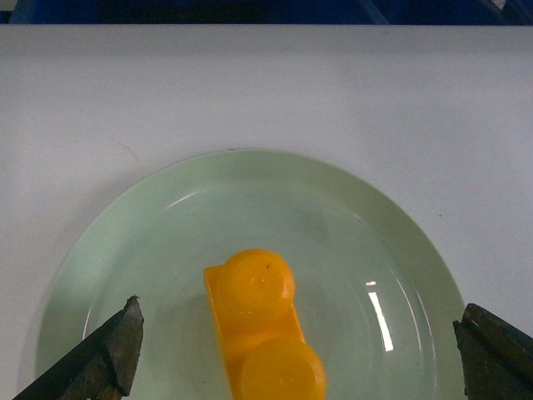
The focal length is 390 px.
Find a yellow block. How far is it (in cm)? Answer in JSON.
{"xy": [266, 347], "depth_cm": 12.2}
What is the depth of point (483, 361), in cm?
9.0
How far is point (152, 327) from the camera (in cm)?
17.2
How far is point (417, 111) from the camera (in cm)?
25.6
